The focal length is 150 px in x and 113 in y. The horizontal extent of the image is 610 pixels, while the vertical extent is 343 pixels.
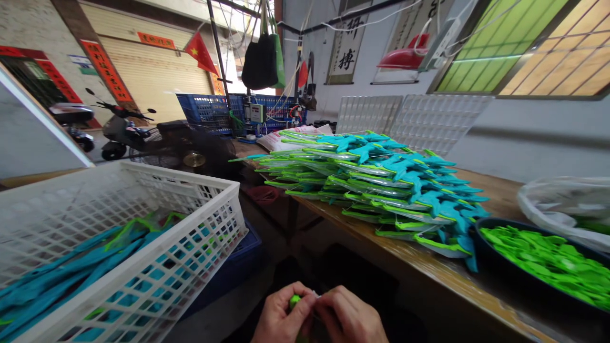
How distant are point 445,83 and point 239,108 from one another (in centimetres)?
217.4

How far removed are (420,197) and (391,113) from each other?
742 millimetres

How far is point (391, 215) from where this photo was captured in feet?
1.757

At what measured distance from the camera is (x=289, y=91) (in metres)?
1.563

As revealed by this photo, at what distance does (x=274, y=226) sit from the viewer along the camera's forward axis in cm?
127.6

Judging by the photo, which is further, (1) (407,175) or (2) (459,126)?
(2) (459,126)

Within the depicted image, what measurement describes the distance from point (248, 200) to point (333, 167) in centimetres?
122.0

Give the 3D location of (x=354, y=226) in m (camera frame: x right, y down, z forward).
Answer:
(0.197, 0.253, 0.530)

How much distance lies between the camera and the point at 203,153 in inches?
67.69

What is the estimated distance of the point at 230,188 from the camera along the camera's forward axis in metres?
0.529

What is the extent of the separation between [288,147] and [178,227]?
83.9 centimetres

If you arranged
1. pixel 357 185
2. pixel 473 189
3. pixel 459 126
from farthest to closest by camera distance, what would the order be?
pixel 459 126 > pixel 473 189 > pixel 357 185

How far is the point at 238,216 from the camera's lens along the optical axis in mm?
659

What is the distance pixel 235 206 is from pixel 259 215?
850 millimetres

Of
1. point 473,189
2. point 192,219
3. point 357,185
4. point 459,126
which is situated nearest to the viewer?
point 192,219

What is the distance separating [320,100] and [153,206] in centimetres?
298.8

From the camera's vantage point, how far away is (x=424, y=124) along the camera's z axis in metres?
0.840

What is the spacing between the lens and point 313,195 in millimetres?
609

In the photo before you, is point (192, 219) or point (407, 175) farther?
point (407, 175)

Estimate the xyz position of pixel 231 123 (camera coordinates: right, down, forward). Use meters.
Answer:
(-0.650, -0.617, 1.462)

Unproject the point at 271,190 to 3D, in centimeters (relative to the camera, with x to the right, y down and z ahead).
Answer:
(-28.3, 26.2, 160.0)

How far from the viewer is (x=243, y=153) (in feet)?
3.703
